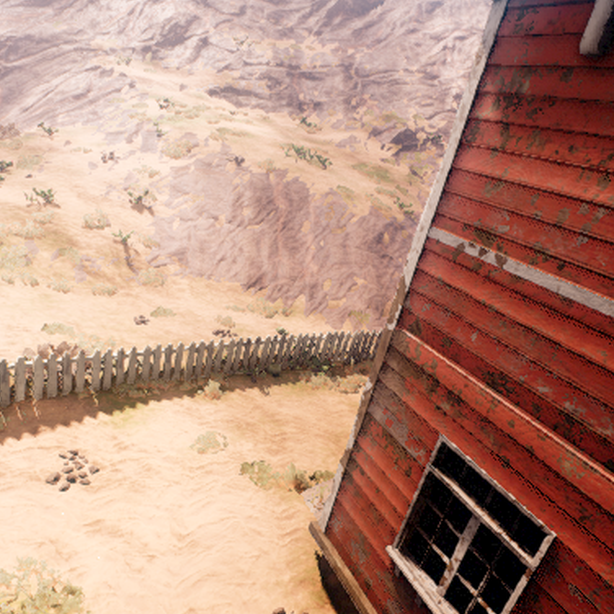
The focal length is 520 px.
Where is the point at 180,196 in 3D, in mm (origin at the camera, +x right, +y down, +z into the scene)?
(-4558, -3778, 19921)

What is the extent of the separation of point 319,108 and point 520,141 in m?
29.3

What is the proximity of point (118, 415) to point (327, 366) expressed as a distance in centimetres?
555

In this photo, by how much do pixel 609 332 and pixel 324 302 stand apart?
13.9 m

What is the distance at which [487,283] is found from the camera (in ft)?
15.4

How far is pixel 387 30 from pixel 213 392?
37.1 m

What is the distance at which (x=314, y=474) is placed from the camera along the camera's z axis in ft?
29.1

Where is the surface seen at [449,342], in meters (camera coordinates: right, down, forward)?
(1.37, 0.37, 5.00)

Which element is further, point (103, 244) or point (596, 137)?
point (103, 244)

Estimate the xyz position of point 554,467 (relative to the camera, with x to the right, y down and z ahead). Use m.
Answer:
(1.90, 1.24, 3.82)

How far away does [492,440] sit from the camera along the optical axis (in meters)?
4.38

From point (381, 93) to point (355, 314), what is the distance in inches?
835

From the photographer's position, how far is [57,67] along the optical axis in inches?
1239

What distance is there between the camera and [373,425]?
587 cm

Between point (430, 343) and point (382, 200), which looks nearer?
point (430, 343)

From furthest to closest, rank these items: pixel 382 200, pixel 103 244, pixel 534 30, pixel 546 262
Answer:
pixel 382 200
pixel 103 244
pixel 534 30
pixel 546 262

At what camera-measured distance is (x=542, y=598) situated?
3.73m

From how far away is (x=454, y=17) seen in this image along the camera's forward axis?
41707 mm

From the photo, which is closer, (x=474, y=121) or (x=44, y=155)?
(x=474, y=121)

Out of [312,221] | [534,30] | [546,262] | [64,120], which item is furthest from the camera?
[64,120]

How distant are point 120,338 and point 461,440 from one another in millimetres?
9628

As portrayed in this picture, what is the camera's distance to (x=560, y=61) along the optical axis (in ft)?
14.3

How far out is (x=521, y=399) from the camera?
4198mm
